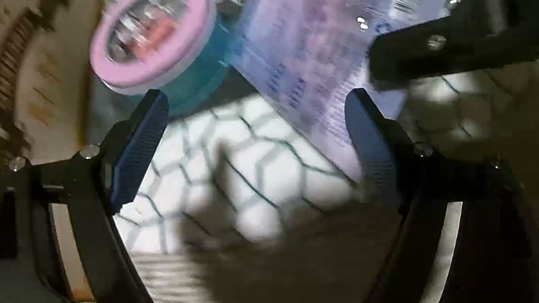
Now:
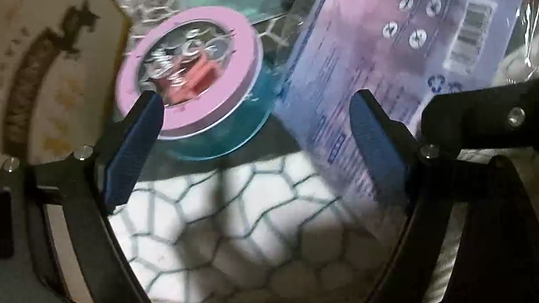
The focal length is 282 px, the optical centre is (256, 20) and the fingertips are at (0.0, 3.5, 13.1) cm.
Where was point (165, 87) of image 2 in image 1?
[132, 47]
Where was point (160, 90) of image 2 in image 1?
[128, 50]
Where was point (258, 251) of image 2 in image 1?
[225, 195]
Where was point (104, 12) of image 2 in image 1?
out of view
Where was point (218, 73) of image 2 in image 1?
[176, 30]
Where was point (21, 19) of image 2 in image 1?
[3, 0]
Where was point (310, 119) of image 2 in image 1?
[269, 69]
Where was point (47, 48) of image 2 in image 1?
[27, 25]
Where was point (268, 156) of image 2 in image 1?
[225, 101]
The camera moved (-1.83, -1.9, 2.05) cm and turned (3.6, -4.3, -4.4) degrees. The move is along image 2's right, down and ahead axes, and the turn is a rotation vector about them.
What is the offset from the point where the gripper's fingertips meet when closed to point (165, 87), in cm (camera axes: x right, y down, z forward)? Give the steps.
In image 1: (132, 47)
Lens distortion: too large to triangulate
Depth by eye ≈ 17.5 cm
Right of the camera ≈ -6.0 cm
Down from the camera ≈ 4.4 cm
From the fingertips = (right, down, depth) − fingertips = (-6.0, 4.4, 17.5) − (0.0, 3.5, 13.1) = (-6.0, 0.9, 4.4) cm
Would the fingertips close on that exact spot? no
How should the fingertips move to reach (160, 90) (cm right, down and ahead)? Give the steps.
In image 1: (128, 50)
Lens distortion: too large to triangulate
Depth by eye ≈ 17.5 cm
Right of the camera ≈ -6.3 cm
Down from the camera ≈ 4.6 cm
From the fingertips = (right, down, depth) − fingertips = (-6.3, 4.6, 17.5) − (0.0, 3.5, 13.1) = (-6.3, 1.1, 4.4) cm
Would the fingertips close on that exact spot? no
